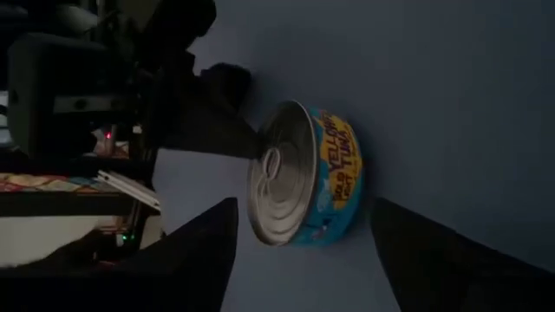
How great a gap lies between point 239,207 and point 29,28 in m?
0.220

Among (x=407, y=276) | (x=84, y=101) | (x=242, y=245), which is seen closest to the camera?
(x=407, y=276)

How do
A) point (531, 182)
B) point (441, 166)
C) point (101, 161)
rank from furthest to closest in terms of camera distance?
point (101, 161), point (441, 166), point (531, 182)

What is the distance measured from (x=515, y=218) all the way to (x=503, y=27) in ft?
0.254

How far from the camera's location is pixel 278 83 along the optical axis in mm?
244

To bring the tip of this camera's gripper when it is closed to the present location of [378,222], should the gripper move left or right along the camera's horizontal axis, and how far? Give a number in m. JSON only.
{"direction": "right", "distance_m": 0.024}

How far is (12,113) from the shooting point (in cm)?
15.8

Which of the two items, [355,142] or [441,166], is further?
[355,142]

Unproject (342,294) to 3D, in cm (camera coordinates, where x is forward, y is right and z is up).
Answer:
(16.9, 3.8, -8.2)

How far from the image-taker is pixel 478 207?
0.117 m

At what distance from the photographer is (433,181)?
0.132 metres

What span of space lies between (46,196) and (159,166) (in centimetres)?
293.4

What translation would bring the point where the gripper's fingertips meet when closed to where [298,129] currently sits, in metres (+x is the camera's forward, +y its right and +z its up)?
(0.051, 0.000, 0.034)

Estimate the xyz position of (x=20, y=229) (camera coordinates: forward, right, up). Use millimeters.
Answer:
(2871, -2669, -735)

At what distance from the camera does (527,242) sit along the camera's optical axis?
10.3cm

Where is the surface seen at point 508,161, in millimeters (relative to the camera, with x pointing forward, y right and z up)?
(110, 90, -1)

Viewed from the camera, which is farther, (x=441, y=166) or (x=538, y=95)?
(x=441, y=166)

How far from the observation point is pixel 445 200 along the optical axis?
0.127 m

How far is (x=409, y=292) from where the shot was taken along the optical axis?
3.17 inches

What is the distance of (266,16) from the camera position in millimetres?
272

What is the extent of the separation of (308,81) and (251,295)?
19.0 centimetres

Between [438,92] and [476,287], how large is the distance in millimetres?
102

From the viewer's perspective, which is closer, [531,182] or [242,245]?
[531,182]

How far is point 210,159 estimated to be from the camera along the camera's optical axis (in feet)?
1.170

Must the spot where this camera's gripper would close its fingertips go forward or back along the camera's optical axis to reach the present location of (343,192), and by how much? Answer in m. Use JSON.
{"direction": "forward", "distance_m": 0.038}

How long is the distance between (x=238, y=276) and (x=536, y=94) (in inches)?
10.04

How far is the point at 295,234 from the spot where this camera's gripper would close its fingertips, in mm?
44
